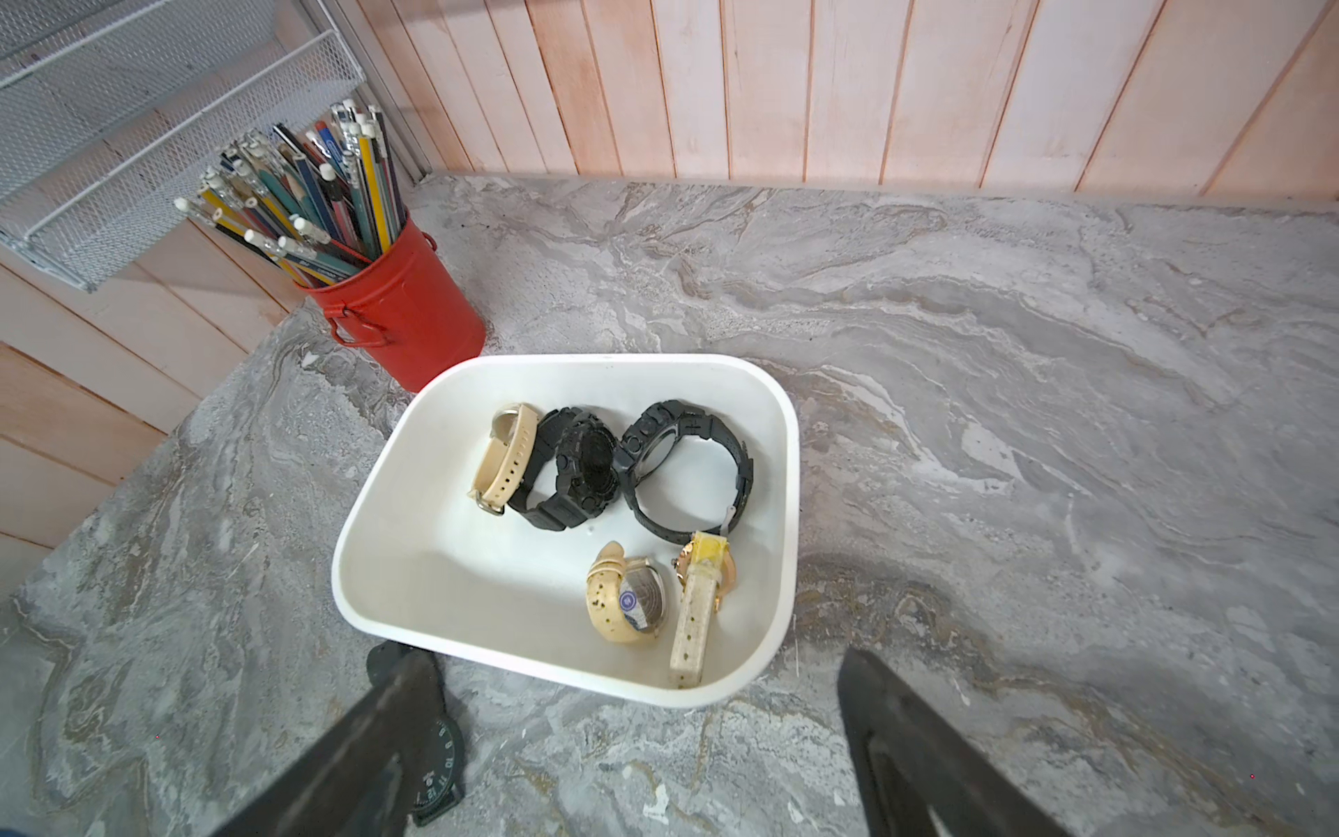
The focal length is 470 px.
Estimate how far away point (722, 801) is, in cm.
21.6
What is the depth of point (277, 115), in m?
0.47
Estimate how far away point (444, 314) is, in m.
0.39
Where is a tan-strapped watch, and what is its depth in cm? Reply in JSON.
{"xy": [499, 472], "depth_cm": 29.5}
